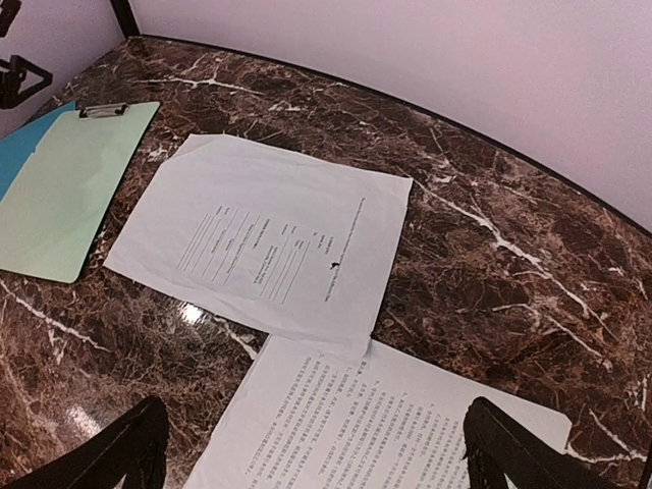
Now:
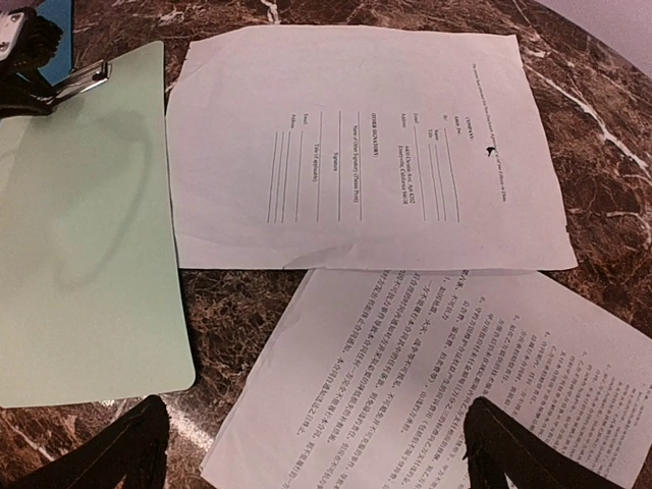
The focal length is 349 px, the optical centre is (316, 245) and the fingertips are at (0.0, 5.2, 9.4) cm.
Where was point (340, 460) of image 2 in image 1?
out of view
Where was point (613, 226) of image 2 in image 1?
[499, 318]
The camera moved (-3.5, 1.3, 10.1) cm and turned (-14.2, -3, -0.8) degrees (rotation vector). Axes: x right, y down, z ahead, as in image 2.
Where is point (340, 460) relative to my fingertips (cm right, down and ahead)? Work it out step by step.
Same point in image 1: out of view, so can't triangulate
Depth ≈ 17.5 cm
Right of the camera ≈ 1.4 cm
Down from the camera ≈ 12.5 cm
Offset = (right, down, depth) - fingertips = (1.4, 12.5, 17.5) - (0.0, 5.2, 9.4) = (1.4, 7.3, 8.1) cm
Between the fingers? no
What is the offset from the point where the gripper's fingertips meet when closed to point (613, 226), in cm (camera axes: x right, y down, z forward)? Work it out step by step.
Same point in image 1: (499, 318)
Lens distortion: too large to triangulate
Depth ≈ 20.0 cm
Right of the camera ≈ 22.8 cm
Down from the camera ≈ -1.4 cm
Offset = (right, down, depth) - fingertips = (22.8, -1.4, 20.0) - (0.0, 5.2, 9.4) = (22.8, -6.6, 10.6) cm
Between the fingers? no
